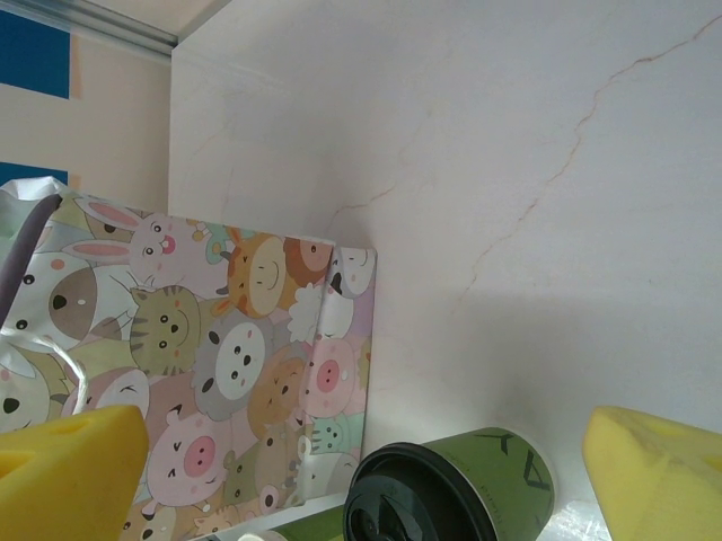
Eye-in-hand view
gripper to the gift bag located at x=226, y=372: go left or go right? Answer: Left, judging by the image.
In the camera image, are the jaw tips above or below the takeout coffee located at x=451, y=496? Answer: In the camera image, the jaw tips are above the takeout coffee located at x=451, y=496.
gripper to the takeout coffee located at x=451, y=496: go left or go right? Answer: Right, judging by the image.
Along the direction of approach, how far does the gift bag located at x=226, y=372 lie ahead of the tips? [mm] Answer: 153 mm along the approach axis.
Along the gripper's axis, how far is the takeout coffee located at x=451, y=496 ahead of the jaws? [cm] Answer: Around 6.4 cm to go.
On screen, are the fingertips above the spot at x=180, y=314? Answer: No.
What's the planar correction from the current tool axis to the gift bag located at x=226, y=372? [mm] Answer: Move 87 mm to the left and 112 mm down.
